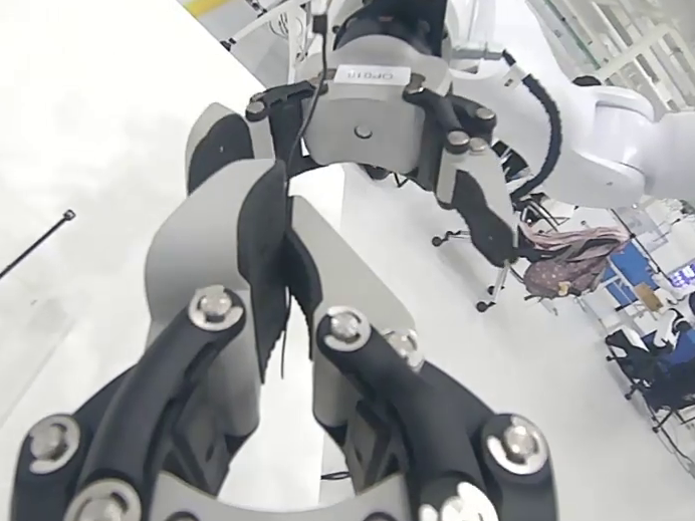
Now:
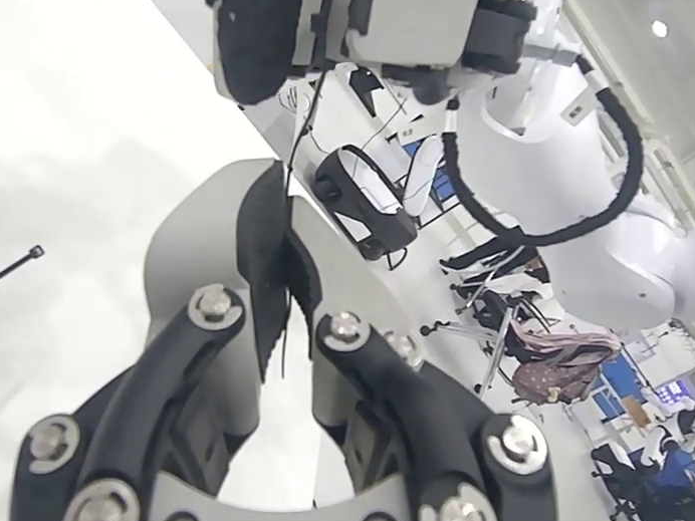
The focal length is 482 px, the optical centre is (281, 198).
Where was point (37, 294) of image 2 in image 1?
[76, 249]
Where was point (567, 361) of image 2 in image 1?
[576, 257]
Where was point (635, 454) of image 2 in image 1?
[648, 337]
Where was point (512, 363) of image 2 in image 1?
[523, 263]
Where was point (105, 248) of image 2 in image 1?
[123, 202]
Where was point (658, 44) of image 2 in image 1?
out of view
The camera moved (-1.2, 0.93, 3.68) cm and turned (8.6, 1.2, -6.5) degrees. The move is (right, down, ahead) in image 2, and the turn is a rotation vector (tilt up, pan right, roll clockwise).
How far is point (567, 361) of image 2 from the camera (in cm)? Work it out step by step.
Match in image 1: (576, 257)
Lens distortion: small
With the camera's turn undone = (576, 257) rotated by (-8.6, -1.2, 6.5) degrees = (560, 365)
Disparity in x = 560 - 567 = -7 px, too small to triangulate
Depth ≈ 257.7 cm
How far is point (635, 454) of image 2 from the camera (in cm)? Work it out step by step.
Match in image 1: (648, 337)
Lens distortion: too large to triangulate
Depth ≈ 397.6 cm
